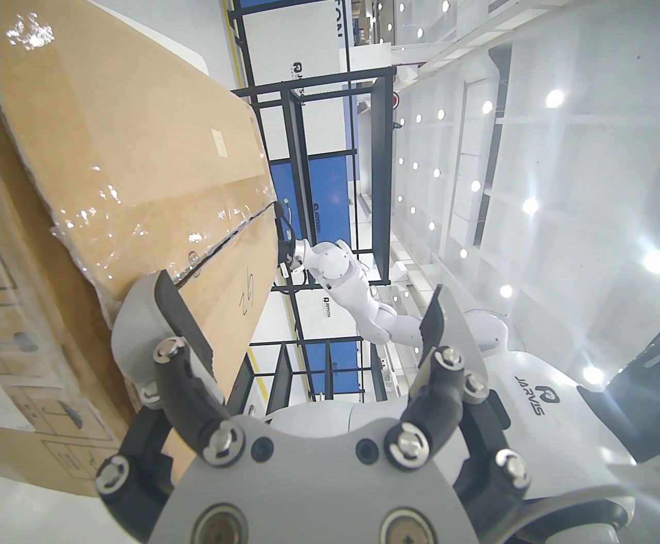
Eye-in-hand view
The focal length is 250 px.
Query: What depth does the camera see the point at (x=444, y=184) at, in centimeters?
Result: ~534 centimeters
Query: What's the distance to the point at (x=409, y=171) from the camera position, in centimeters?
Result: ~616 centimeters
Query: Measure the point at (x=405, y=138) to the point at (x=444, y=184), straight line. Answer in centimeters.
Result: ~160 centimeters
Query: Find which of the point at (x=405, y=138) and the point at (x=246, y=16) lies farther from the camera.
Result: the point at (x=405, y=138)
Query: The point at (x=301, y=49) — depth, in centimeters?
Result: ~229 centimeters
